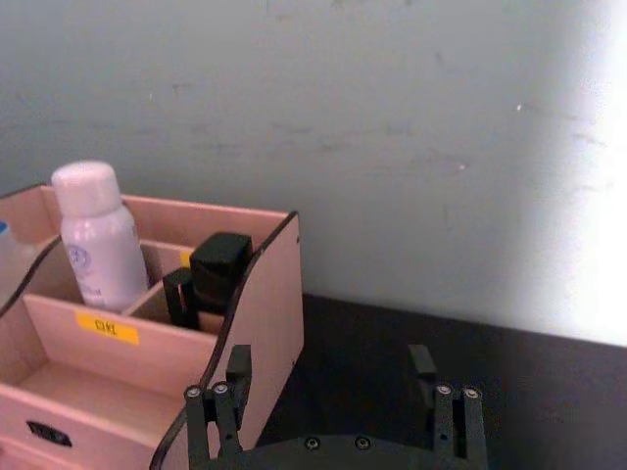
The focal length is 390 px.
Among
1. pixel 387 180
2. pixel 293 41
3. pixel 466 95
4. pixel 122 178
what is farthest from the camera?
pixel 122 178

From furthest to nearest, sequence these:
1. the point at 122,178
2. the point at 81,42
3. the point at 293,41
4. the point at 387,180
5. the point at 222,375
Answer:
the point at 122,178, the point at 81,42, the point at 387,180, the point at 293,41, the point at 222,375

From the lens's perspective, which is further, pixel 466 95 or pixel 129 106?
pixel 129 106

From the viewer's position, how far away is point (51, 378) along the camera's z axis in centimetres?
27.8

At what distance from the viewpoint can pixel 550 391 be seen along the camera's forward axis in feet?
1.011

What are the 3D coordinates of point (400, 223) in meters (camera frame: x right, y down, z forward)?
(0.088, -0.011, 0.380)

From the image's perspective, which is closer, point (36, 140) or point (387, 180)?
point (387, 180)

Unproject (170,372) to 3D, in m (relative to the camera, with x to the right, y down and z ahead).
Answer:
(-0.090, 0.088, 0.246)

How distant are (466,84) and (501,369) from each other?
241 mm

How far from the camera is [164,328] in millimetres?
231

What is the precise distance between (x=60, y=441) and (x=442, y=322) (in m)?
0.319

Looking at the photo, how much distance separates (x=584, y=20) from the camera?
0.886ft

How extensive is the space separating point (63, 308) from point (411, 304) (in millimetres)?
321

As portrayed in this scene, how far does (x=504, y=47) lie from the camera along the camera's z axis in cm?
29.1

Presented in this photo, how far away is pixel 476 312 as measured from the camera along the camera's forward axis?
0.398m

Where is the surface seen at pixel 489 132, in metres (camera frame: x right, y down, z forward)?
(0.149, -0.086, 0.320)

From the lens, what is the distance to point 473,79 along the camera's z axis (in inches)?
12.05

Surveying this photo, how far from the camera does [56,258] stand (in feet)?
0.943

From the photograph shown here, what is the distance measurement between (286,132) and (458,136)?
157mm

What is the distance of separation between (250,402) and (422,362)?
15.2 centimetres

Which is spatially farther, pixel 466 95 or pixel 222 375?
pixel 466 95

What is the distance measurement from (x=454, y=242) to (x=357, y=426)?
7.52 inches

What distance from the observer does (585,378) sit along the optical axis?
318 mm
